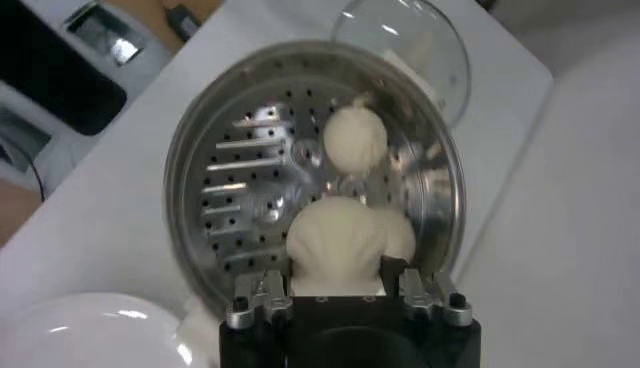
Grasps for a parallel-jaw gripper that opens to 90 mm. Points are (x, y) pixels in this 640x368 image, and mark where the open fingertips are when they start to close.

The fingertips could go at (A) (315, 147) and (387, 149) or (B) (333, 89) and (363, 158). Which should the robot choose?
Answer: A

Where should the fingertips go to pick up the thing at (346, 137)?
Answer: [[327, 111], [375, 173]]

